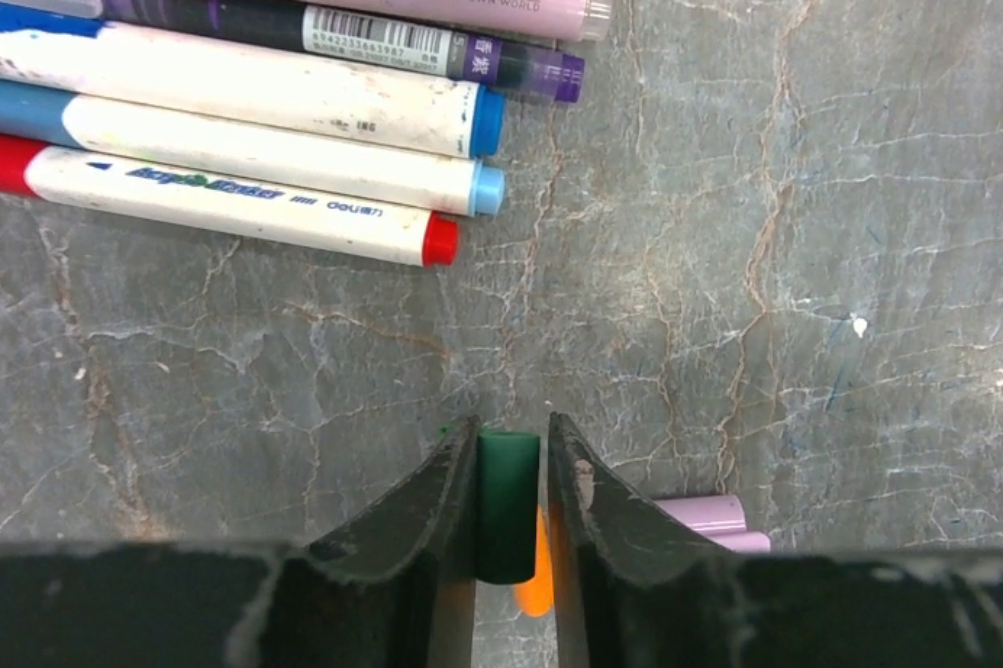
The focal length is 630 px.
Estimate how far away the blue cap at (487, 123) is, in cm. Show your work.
Actual size: about 1.3 cm
Edges: (484, 155), (491, 92)
Size in the image = sqrt((491 - 484)^2 + (155 - 92)^2) = 63 px
Depth = focal length * actual size / size in the image = 630 * 1.3 / 63 = 13.0 cm
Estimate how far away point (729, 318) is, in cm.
15.7
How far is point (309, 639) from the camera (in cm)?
3.5
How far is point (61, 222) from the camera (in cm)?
14.7
